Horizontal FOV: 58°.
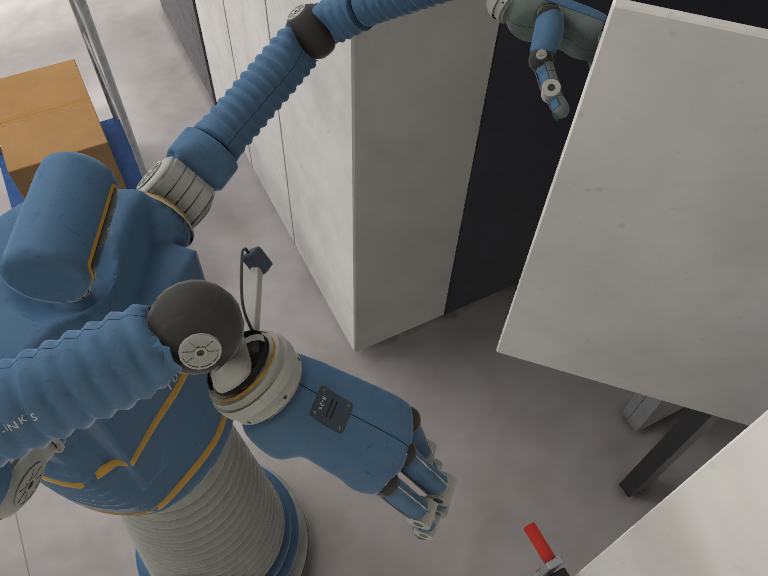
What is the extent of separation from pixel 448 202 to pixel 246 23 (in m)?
1.00

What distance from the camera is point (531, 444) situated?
2799 millimetres

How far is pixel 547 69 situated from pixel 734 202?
343mm

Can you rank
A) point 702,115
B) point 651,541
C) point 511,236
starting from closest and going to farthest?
point 651,541
point 702,115
point 511,236

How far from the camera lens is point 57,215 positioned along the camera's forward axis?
0.94 m

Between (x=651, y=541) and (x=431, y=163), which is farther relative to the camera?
(x=431, y=163)

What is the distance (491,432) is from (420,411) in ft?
0.98

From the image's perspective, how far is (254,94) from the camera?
136.2 cm

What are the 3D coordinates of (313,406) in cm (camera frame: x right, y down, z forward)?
(-6.6, 11.1, 65.1)

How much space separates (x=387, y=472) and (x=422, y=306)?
2.24 metres

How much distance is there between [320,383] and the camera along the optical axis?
2.180 feet

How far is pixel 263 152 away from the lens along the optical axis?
313.6cm

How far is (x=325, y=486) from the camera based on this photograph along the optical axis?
8.780ft

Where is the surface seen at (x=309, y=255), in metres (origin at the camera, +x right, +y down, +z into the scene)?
(-0.327, -0.143, 3.047)

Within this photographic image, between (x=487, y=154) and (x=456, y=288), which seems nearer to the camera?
(x=487, y=154)

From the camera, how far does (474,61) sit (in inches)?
75.57

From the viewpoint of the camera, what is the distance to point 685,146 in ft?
3.16

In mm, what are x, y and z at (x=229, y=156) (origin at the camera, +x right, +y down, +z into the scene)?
(-300, -255, 1344)

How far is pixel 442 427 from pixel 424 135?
128.3cm

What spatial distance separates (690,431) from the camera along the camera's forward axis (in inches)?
85.57

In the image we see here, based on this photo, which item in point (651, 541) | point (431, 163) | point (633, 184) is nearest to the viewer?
point (651, 541)

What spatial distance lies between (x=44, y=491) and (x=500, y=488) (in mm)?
1742

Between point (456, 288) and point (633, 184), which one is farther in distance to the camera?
point (456, 288)
